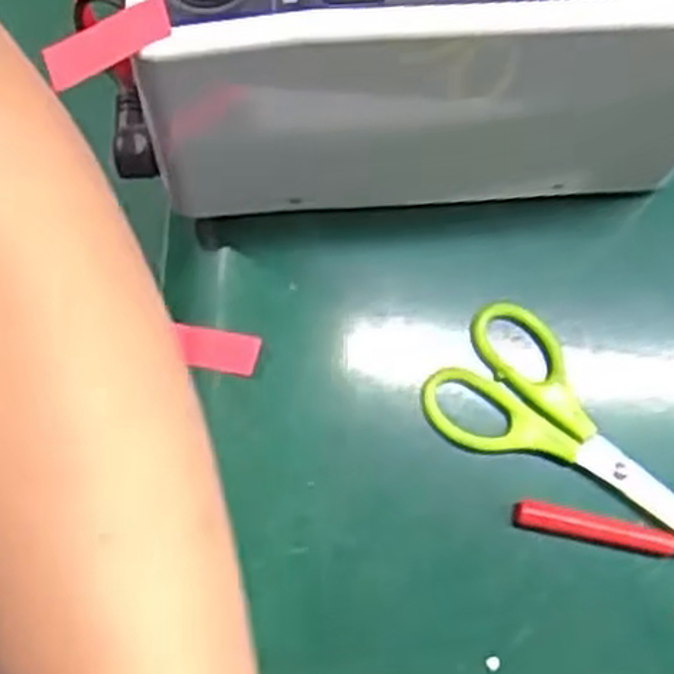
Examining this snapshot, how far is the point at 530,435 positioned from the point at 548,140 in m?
0.12

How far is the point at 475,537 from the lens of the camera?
408 millimetres

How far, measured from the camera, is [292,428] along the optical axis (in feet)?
1.38

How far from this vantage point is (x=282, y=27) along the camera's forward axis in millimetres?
290

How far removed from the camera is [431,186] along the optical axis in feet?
1.36

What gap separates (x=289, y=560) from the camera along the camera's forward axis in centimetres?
40.8

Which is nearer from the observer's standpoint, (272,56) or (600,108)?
(272,56)

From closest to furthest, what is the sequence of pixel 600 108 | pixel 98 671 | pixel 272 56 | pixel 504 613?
pixel 98 671 → pixel 272 56 → pixel 600 108 → pixel 504 613

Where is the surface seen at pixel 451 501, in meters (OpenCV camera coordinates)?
(0.045, 0.063, 0.411)

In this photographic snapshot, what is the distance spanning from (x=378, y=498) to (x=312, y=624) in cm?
5.3

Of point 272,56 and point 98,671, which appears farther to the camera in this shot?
point 272,56

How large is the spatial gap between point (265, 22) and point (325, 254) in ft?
0.49

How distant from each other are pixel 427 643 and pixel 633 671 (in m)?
0.08

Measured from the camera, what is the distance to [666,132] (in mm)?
371

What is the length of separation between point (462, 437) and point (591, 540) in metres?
0.06

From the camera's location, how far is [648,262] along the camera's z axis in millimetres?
432

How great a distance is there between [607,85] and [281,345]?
169 millimetres

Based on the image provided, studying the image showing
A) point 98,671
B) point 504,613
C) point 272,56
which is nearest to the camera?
point 98,671

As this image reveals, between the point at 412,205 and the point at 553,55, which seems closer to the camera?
the point at 553,55

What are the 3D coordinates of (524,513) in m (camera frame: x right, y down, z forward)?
(0.072, 0.067, 0.407)

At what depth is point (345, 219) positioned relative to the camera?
432 millimetres

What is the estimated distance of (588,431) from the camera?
0.41 m

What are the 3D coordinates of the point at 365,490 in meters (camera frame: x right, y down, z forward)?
(0.011, 0.059, 0.412)
